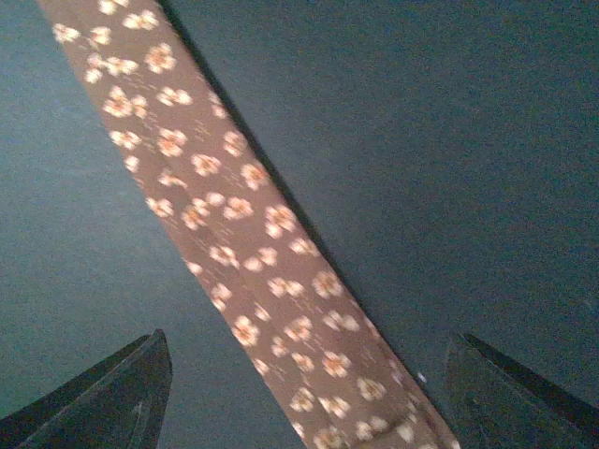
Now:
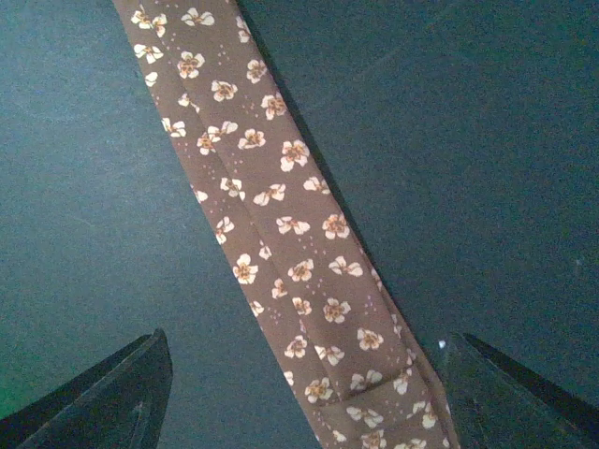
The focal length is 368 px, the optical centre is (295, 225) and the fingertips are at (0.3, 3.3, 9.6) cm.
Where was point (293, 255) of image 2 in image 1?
[288, 314]
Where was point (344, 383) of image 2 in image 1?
[352, 433]
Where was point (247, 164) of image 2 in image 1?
[236, 231]
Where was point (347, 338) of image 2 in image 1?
[350, 389]
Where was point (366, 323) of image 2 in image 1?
[366, 373]
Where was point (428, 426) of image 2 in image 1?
out of view
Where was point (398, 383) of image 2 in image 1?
[403, 430]
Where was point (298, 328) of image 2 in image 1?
[301, 382]
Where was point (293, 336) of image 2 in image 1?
[297, 389]
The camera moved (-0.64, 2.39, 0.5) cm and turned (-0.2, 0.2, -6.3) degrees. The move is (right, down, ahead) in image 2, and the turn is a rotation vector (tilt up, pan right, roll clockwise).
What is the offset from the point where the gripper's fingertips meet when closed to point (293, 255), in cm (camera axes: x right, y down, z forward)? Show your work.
Same point in image 1: (288, 314)
Lens distortion: small
With the camera's turn undone = (288, 314) rotated by (0.2, -0.2, 6.3) degrees = (277, 311)
Shift in y = 311 - 255 = 56 px
Pixels from centre = 311 - 225 = 86 px
Depth = (focal length * move down - pixels from centre * move ahead) / shift = (368 * 2.39 - 86 * 0.5) / 56 = (879.52 - 43) / 56 = 836.52 / 56 = 14.9 cm
Right of the camera = (x - centre x) * depth / focal length = (293 - 295) * 14.9 / 368 = -0.1 cm
Down from the camera = (y - centre y) * depth / focal length = (255 - 225) * 14.9 / 368 = 1.2 cm
From the fingertips = (right, down, depth) - fingertips = (-0.1, 1.2, 14.9) - (0.3, 3.3, 9.6) = (-0.4, -2.1, 5.3) cm
Is that point where the fingertips would close? no
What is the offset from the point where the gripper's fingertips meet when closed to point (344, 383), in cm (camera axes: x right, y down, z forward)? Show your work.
Same point in image 1: (352, 433)
Lens distortion: small
With the camera's turn undone = (352, 433) rotated by (0.2, -0.2, 6.3) degrees = (328, 436)
Shift in y = 436 - 383 = 53 px
Pixels from centre = 436 - 225 = 211 px
Depth = (focal length * move down - pixels from centre * move ahead) / shift = (368 * 2.39 - 211 * 0.5) / 53 = (879.52 - 105.5) / 53 = 774.02 / 53 = 14.6 cm
Right of the camera = (x - centre x) * depth / focal length = (344 - 295) * 14.6 / 368 = 1.9 cm
Down from the camera = (y - centre y) * depth / focal length = (383 - 225) * 14.6 / 368 = 6.3 cm
From the fingertips = (right, down, depth) - fingertips = (1.9, 6.3, 14.6) - (0.3, 3.3, 9.6) = (1.6, 3.0, 5.0) cm
Is that point where the fingertips would close? no
